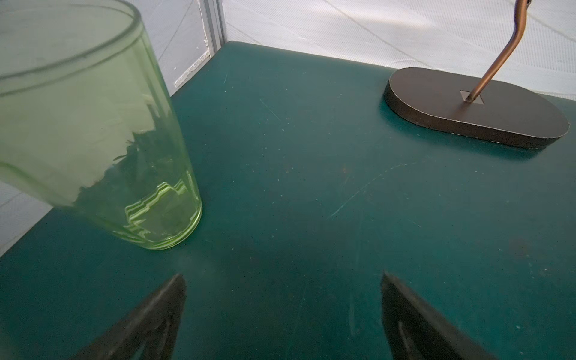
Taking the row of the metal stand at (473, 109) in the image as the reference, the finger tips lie below it.
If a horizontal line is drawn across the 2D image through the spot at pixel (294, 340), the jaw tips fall above it.
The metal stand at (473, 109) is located 0.324 meters from the end effector's fingertips.
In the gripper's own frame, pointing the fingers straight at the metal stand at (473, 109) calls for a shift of 0.244 meters to the right and 0.043 meters up.
